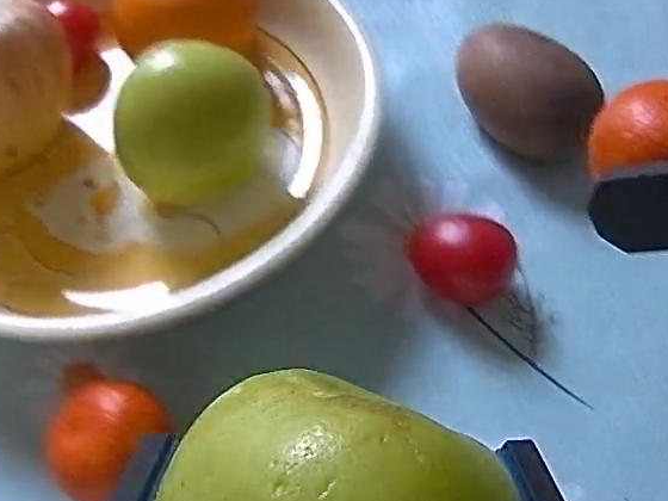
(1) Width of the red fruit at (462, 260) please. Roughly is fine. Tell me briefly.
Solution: roughly 4cm
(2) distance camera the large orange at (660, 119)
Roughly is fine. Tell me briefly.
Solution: Its depth is about 15cm.
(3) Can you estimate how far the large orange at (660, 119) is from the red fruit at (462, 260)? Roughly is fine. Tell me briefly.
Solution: The distance is about 9cm.
